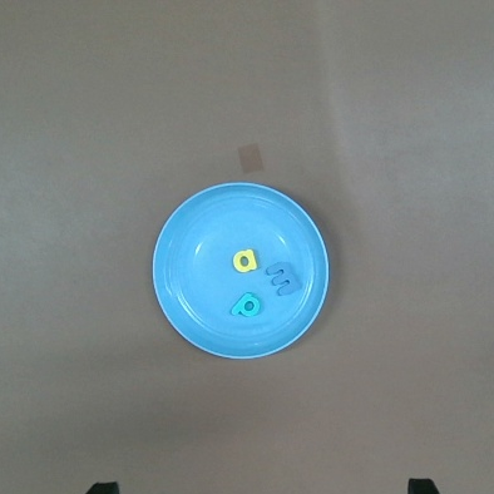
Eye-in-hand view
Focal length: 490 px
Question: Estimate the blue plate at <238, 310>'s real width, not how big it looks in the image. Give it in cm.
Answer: Best guess: 19.6cm.

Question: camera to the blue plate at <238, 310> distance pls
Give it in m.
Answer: That's 0.567m.

